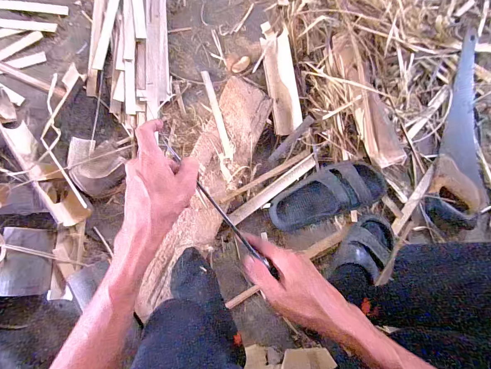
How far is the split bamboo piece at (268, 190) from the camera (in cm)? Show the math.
Endpoints: (231, 221), (314, 158)
Physical span ≈ 23.4 cm
Span in pixels = √((314 − 231)² + (221 − 158)²) = 104 px
Focal length ≈ 270 px
Depth = focal length × physical span / span in pixels = 270 × 23.4 / 104 = 60.8 cm
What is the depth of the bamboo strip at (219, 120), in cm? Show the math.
Endpoints: (205, 70), (231, 160)
Physical span ≈ 21.2 cm
Span in pixels = √((231 − 205)² + (160 − 70)²) = 94 px
Depth = focal length × physical span / span in pixels = 270 × 21.2 / 94 = 60.9 cm
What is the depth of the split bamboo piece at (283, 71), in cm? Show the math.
Endpoints: (268, 21), (287, 135)
Physical span ≈ 26.6 cm
Span in pixels = √((287 − 268)² + (135 − 21)²) = 116 px
Depth = focal length × physical span / span in pixels = 270 × 26.6 / 116 = 61.9 cm
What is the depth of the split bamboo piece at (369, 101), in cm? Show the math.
Endpoints: (333, 36), (392, 165)
Physical span ≈ 30.8 cm
Span in pixels = √((392 − 333)² + (165 − 36)²) = 142 px
Depth = focal length × physical span / span in pixels = 270 × 30.8 / 142 = 58.6 cm
